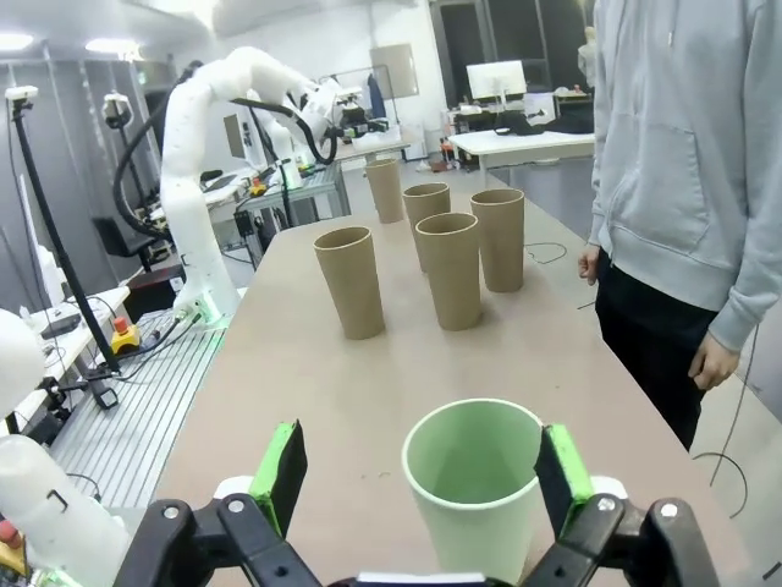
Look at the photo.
In the depth comparison of the ribbed metal platform at [120, 445] and the tan cup at [343, 250], the closer one is the tan cup.
The real-world width of the tan cup at [343, 250] is close to 2.8 inches.
The span of the tan cup at [343, 250] along its longest direction is 6.9 inches.
Between the brown cup at [497, 208] and the pale green cup at [471, 453], the one more in the foreground is the pale green cup.
